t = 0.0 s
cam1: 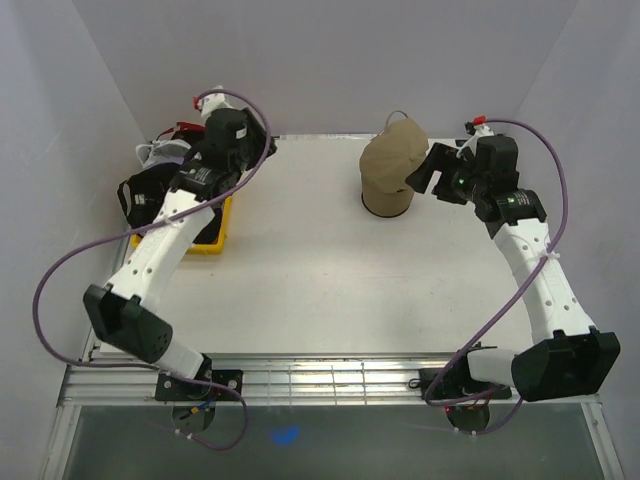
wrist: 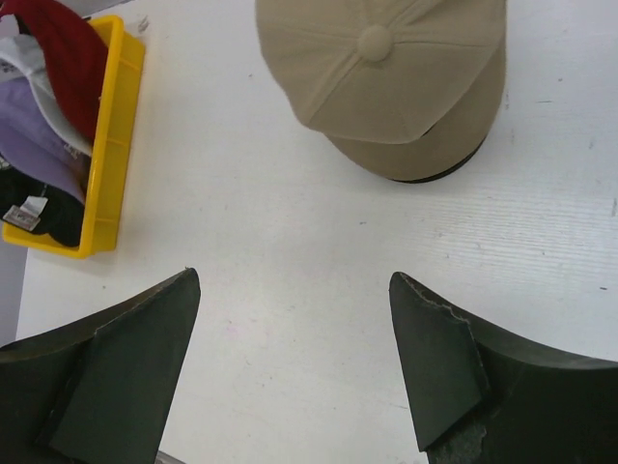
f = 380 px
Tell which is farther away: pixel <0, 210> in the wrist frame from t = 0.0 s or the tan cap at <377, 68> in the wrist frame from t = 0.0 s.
Pixel <0, 210> in the wrist frame from t = 0.0 s
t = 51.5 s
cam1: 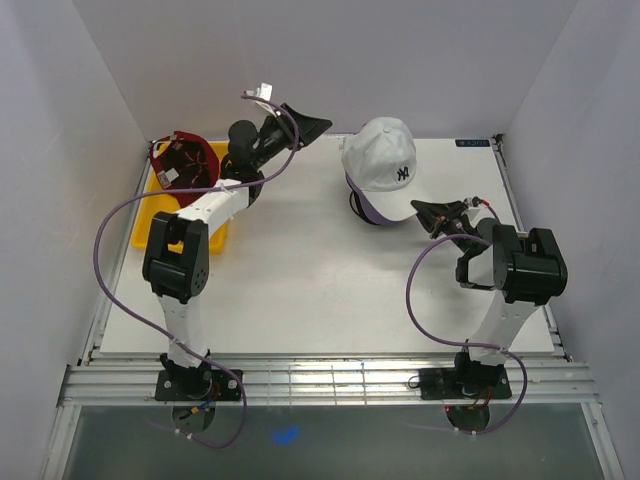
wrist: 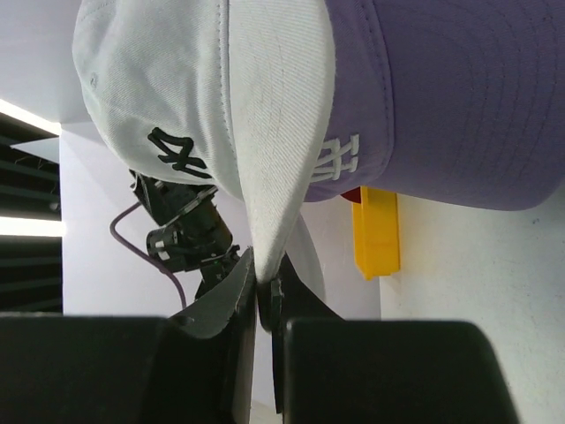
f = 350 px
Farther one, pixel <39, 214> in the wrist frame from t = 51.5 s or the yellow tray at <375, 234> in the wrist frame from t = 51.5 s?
Pixel <39, 214> in the wrist frame from t = 51.5 s
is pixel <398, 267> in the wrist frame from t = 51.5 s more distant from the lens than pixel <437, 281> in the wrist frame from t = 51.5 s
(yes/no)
Yes
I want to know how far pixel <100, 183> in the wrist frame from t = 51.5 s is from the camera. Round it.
Around 107 cm
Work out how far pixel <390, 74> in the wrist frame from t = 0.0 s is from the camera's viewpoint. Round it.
Around 20 cm
